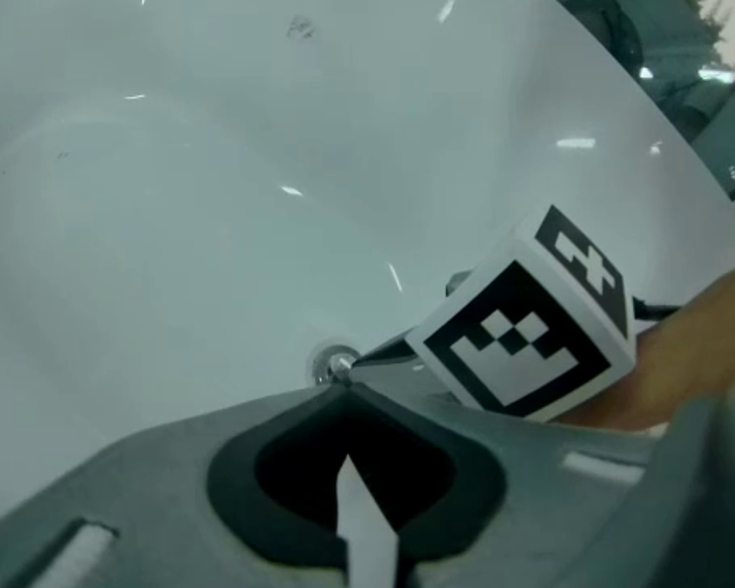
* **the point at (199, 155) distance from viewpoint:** 13 inches
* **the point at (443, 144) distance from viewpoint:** 11 inches
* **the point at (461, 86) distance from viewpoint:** 9 inches
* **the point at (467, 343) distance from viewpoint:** 4 inches
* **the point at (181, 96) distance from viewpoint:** 12 inches
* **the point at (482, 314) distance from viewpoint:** 3 inches
